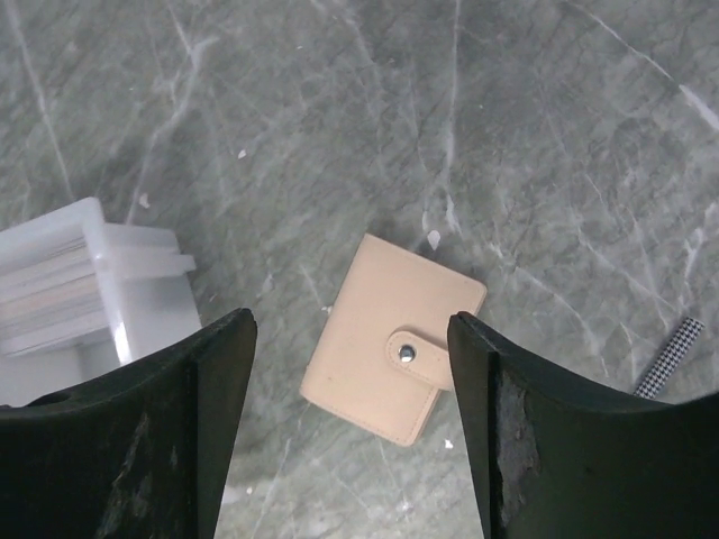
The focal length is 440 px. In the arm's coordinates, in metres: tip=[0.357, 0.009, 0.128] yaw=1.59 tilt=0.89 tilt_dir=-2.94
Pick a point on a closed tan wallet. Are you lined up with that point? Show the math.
Closed tan wallet: at (382, 326)
Where the gripper would land, going straight down: (400, 294)
Offset right in the image: about -0.009 m
Offset up in the image: about -0.019 m
Image right, in the arm's axes = (cos(yaw), sin(yaw)) = (cos(1.59), sin(1.59)) = (-0.019, 1.000)
Image up, in the arm's axes = (-sin(yaw), cos(yaw)) = (-1.000, -0.019)
Move = offset right * image right + offset up * image up = -0.009 * (-0.019, 1.000) + (-0.019) * (-1.000, -0.019) = (0.019, -0.009) m
New position = tip + move = (0.357, 0.009) + (0.019, -0.009) = (0.376, 0.000) m
Distance to move = sqrt(0.019^2 + (-0.009)^2) = 0.021 m
Lined up (within 0.02 m)? 0.021 >= 0.02, so no
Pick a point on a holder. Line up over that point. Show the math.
Holder: at (140, 304)
Where the gripper would land, going straight down: (400, 294)
Offset right in the image: about -0.129 m
Offset up in the image: about -0.006 m
Image right, in the arm's axes = (cos(yaw), sin(yaw)) = (cos(1.59), sin(1.59)) = (-0.019, 1.000)
Image up, in the arm's axes = (-sin(yaw), cos(yaw)) = (-1.000, -0.019)
Move = offset right * image right + offset up * image up = -0.129 * (-0.019, 1.000) + (-0.006) * (-1.000, -0.019) = (0.008, -0.129) m
New position = tip + move = (0.357, 0.009) + (0.008, -0.129) = (0.365, -0.120) m
Distance to move = sqrt(0.008^2 + (-0.129)^2) = 0.129 m
Lined up before moving (within 0.02 m)? 0.129 >= 0.02, so no
